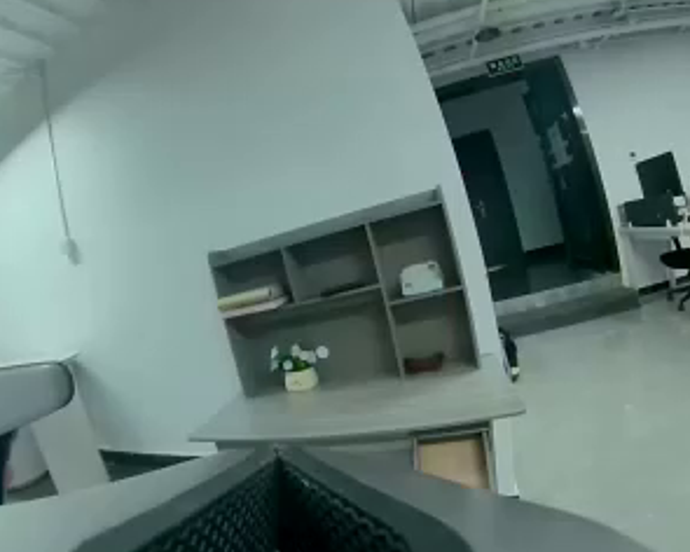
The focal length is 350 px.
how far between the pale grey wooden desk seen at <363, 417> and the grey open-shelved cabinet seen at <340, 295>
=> 387 millimetres.
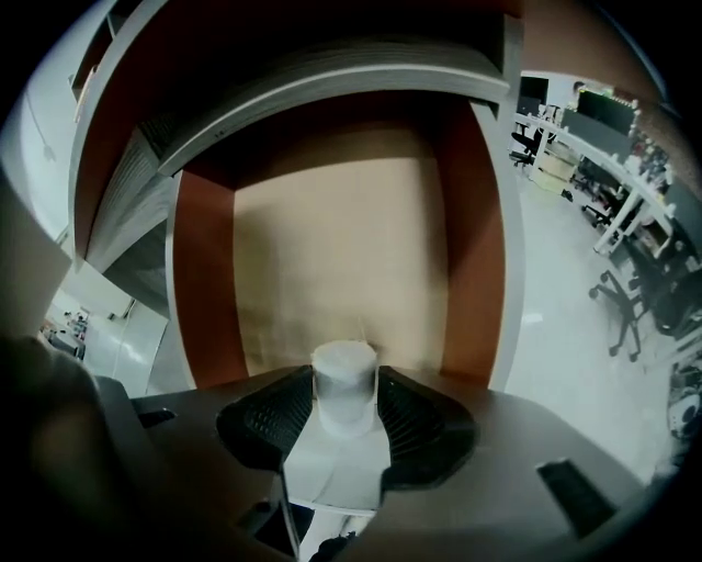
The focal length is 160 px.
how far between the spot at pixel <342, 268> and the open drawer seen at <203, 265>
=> 108 millimetres.
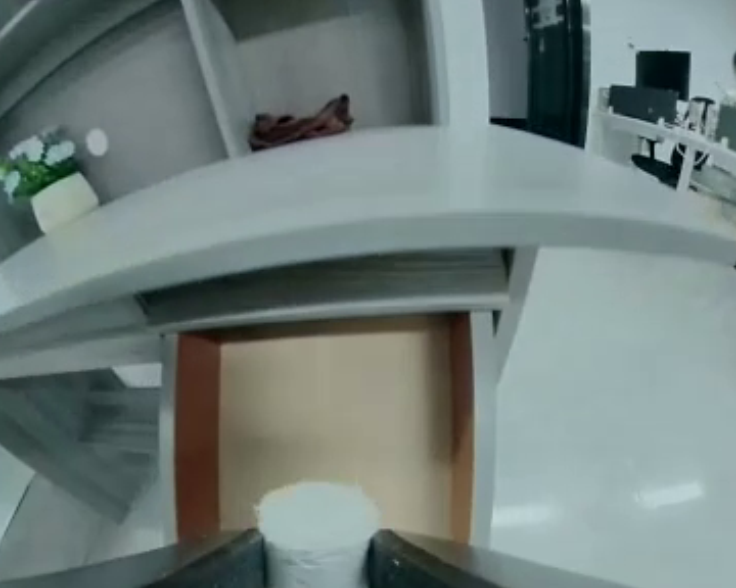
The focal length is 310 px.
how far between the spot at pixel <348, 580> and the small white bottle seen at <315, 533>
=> 22 millimetres.
